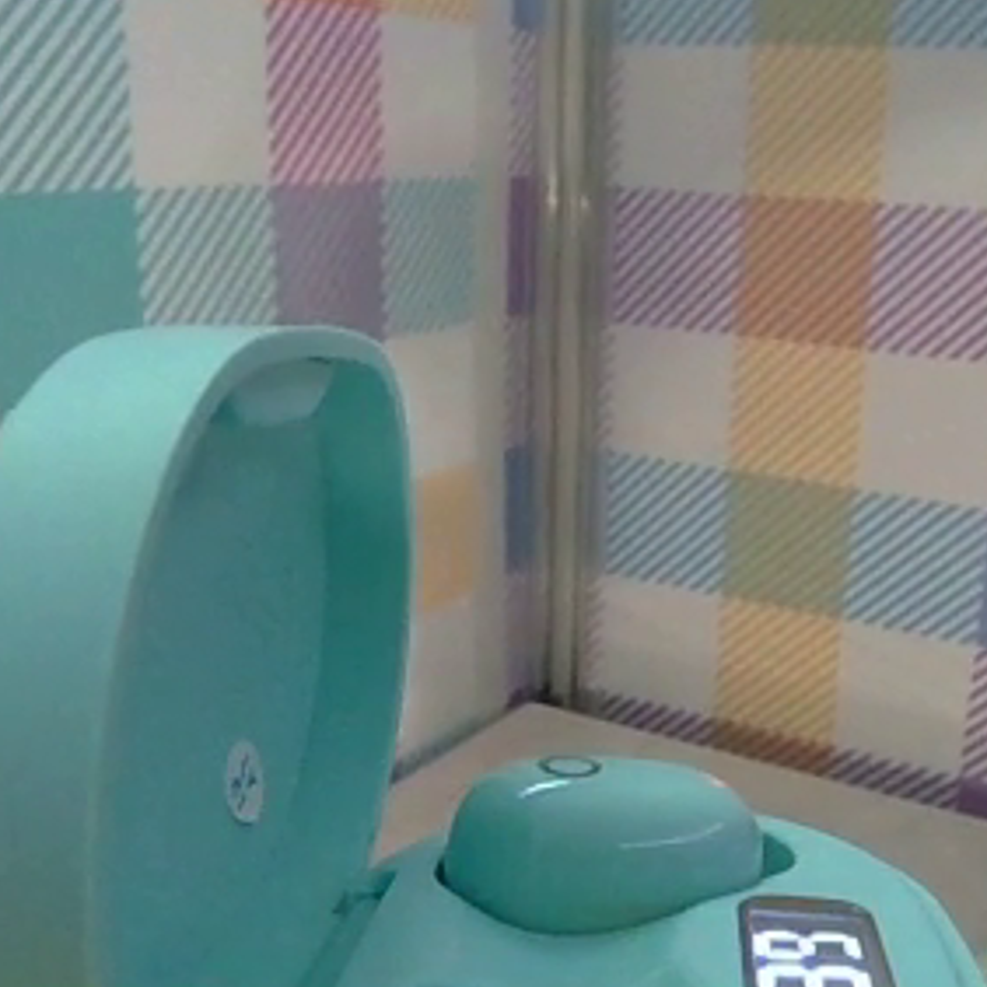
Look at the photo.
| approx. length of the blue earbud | 0.020 metres. |
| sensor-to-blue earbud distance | 0.084 metres. |
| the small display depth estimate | 0.079 metres. |
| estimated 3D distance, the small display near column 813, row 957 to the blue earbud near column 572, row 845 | 0.016 metres. |
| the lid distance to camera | 0.064 metres. |
